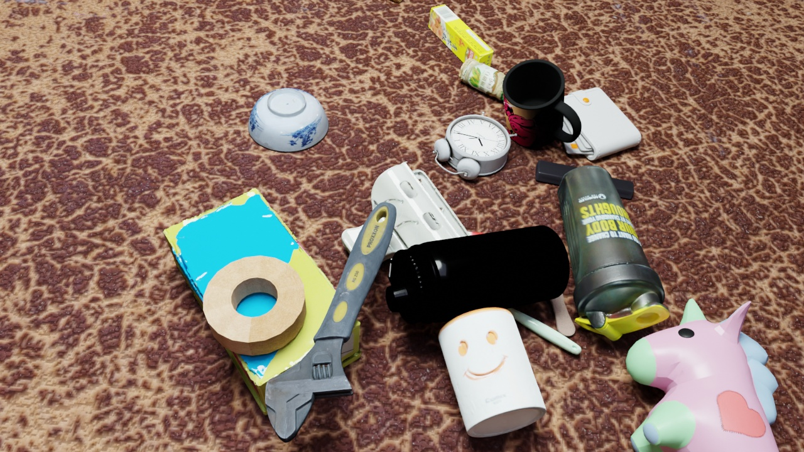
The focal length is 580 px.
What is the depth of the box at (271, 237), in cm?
61.9
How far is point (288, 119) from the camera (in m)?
0.790
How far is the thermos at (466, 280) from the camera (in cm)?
62.1
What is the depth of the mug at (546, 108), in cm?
80.4
